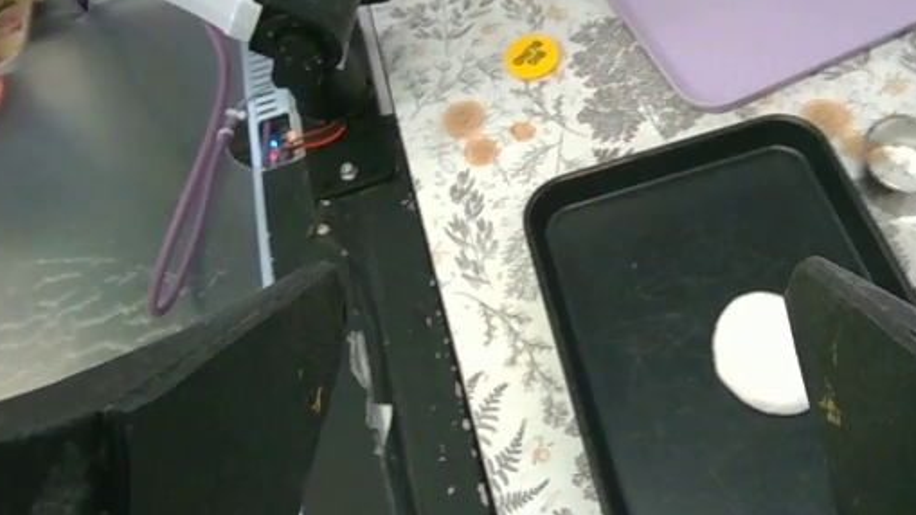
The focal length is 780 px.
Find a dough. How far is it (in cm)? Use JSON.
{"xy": [758, 373], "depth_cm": 50.1}
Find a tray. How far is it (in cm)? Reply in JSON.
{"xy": [747, 0], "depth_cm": 71.4}
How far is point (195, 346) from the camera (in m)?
0.099
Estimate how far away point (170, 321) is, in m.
0.598
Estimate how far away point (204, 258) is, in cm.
62.6
